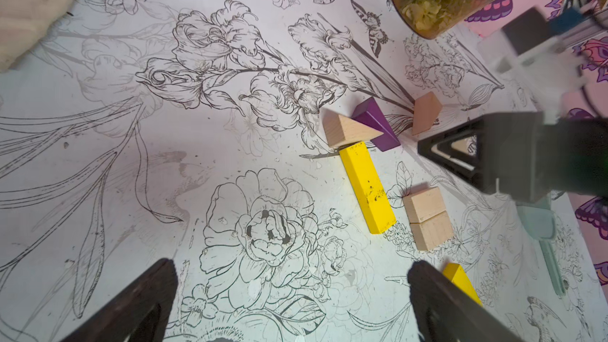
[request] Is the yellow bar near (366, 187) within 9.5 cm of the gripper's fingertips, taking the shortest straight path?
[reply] no
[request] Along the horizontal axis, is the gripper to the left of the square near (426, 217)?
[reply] yes
